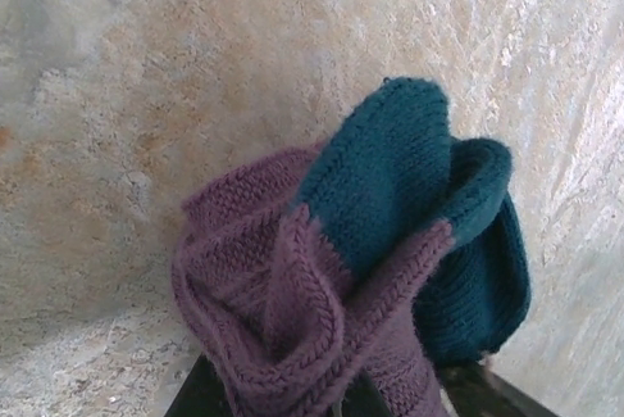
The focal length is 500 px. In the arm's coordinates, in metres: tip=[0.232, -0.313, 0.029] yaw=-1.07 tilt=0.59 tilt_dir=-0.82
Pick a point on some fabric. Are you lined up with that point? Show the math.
Fabric: at (401, 204)
Spot straight below the gripper: (216, 289)
Error right in the picture ≈ 0.015 m
Error up in the picture ≈ 0.030 m
Picture right, in the arm's axes = (cos(yaw), sin(yaw)) = (cos(-1.07), sin(-1.07)) = (0.480, -0.877)
Picture up, in the arm's axes = (-sin(yaw), cos(yaw)) = (0.877, 0.480)
Move = error right × picture right + error up × picture up = 0.015 × (0.480, -0.877) + 0.030 × (0.877, 0.480) = (0.034, 0.001) m
New position = tip + move = (0.232, -0.313) + (0.034, 0.001) = (0.266, -0.312) m
Distance to move = √(0.034² + 0.001²) = 0.034 m
Lined up (within 0.02 m)? 0.034 ≥ 0.02, so no
